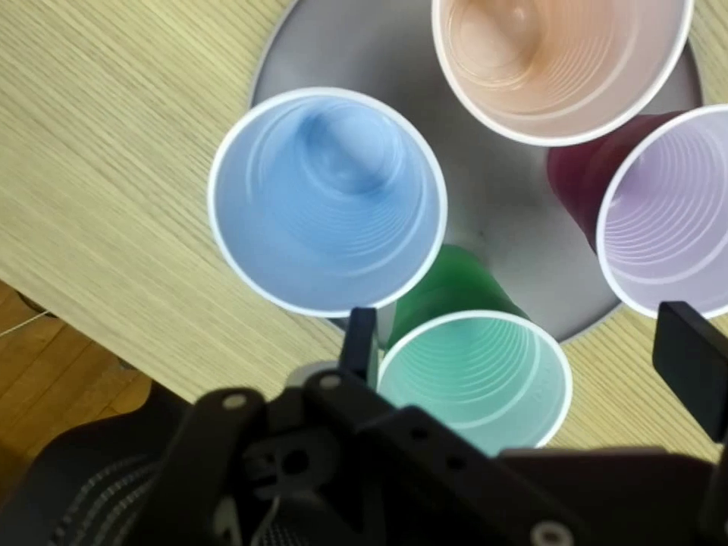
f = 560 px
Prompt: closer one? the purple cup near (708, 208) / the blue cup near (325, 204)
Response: The purple cup is closer to the camera.

